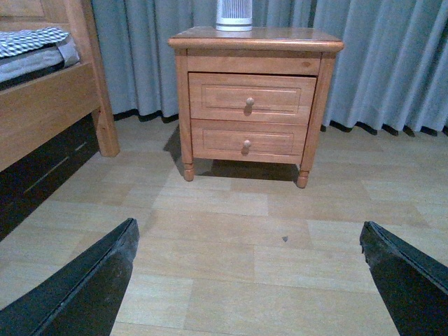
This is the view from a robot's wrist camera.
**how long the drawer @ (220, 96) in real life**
353 mm

